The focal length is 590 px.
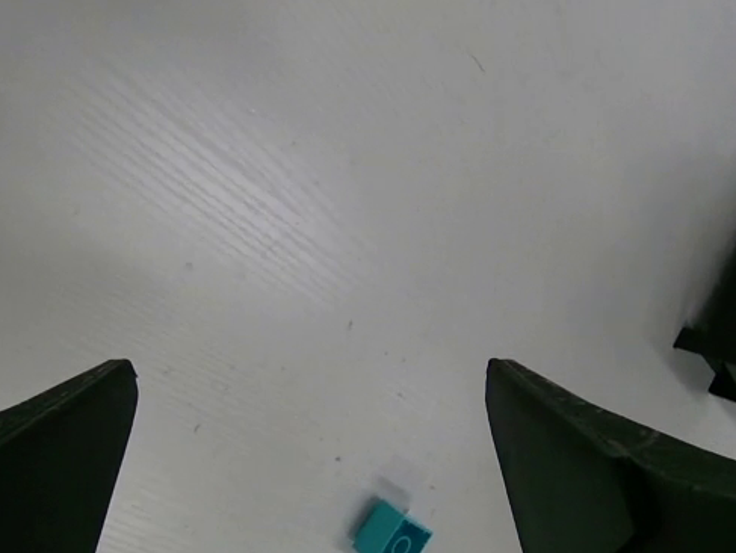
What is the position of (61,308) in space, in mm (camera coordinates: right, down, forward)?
(-114, 12, 212)

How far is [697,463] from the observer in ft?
0.27

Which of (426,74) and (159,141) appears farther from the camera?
(426,74)

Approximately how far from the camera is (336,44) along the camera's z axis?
0.26m

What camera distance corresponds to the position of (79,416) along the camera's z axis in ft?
0.38

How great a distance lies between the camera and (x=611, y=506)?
8.4cm

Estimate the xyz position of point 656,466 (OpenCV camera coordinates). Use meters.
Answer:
(0.038, 0.025, 0.080)

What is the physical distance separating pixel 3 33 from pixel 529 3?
0.25 m

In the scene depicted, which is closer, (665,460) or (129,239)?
(665,460)

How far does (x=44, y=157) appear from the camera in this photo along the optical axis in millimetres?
200

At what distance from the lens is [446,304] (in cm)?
33.2

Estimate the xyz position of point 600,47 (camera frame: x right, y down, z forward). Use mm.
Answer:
(137, -135, 363)

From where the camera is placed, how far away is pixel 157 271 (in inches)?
9.11

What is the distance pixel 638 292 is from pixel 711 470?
0.40 m

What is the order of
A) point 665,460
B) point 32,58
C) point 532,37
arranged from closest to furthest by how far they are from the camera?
point 665,460, point 32,58, point 532,37

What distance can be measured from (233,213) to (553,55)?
20.9 cm

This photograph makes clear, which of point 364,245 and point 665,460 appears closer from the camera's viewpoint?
point 665,460

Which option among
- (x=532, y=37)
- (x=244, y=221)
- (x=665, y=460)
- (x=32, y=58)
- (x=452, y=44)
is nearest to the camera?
(x=665, y=460)

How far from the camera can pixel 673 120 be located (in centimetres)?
42.6

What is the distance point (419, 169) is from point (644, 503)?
0.785ft

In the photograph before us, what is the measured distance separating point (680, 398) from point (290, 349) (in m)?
0.41

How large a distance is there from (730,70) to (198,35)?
16.07 inches

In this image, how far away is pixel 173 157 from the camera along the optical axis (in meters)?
0.23
